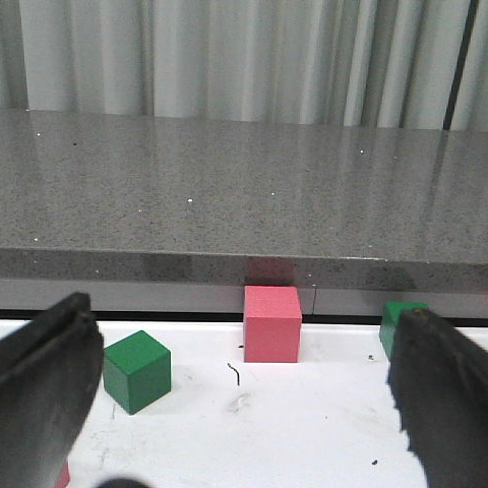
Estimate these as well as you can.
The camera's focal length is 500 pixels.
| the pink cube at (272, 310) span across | 0.059 meters |
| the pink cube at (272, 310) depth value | 0.529 meters |
